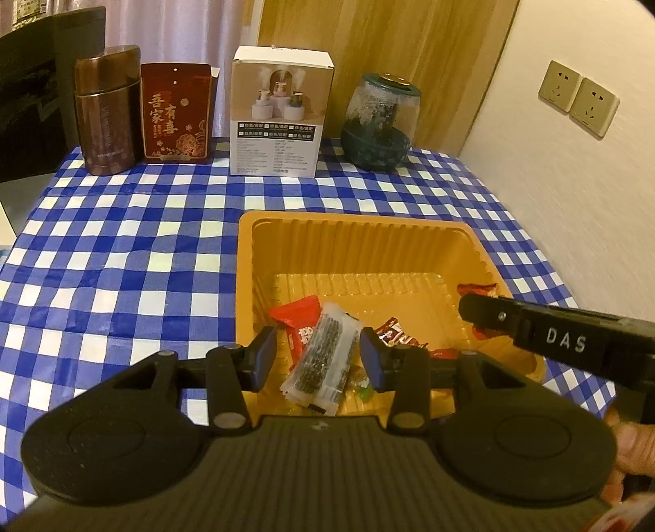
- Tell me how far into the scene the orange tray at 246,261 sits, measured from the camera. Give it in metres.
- 0.247 m.
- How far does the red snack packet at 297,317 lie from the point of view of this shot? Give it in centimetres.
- 26.1 cm.
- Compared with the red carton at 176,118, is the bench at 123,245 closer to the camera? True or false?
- True.
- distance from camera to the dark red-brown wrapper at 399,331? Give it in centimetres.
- 28.4 cm.
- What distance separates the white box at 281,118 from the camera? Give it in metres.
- 0.385 m.
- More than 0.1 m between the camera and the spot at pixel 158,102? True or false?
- True.
